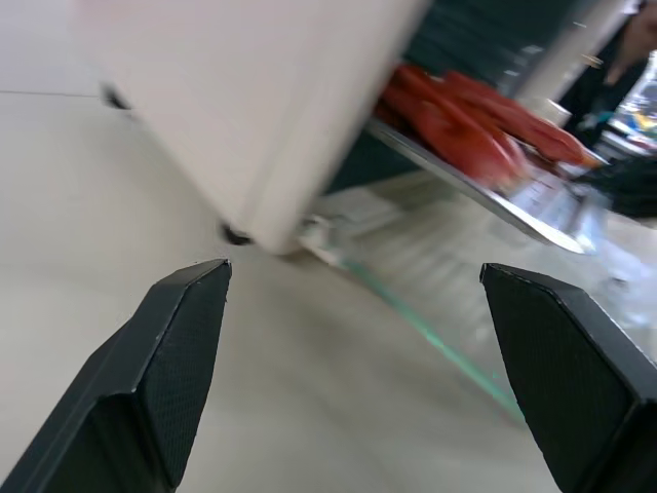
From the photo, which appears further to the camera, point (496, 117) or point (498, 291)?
point (496, 117)

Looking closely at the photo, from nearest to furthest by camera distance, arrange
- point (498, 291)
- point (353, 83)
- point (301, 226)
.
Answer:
point (498, 291), point (353, 83), point (301, 226)

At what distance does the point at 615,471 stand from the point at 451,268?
215 mm

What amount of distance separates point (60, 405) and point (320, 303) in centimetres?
14.2

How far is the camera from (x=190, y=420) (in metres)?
0.07

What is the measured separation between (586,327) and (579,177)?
0.21 m

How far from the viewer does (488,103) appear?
0.21m

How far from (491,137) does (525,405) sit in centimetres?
14.3

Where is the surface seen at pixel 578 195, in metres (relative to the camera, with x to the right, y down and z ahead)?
(0.139, -0.029, 0.223)

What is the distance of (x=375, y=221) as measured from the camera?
0.844 feet

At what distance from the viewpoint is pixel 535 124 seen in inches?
8.14

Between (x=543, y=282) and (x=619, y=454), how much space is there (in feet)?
0.10

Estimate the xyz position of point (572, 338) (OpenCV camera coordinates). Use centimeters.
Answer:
(4.1, 1.5, 6.8)

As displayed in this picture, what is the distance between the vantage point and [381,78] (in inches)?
5.33

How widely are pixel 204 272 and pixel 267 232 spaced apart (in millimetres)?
105

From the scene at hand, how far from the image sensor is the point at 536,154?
0.722 ft

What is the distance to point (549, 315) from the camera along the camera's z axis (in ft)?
0.24

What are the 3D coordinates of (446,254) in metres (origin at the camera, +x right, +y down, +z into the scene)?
(0.082, 0.004, 0.281)

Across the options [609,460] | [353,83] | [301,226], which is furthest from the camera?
[301,226]

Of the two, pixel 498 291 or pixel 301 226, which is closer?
pixel 498 291

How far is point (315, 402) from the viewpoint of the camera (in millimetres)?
152

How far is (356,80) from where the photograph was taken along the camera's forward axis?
134 millimetres
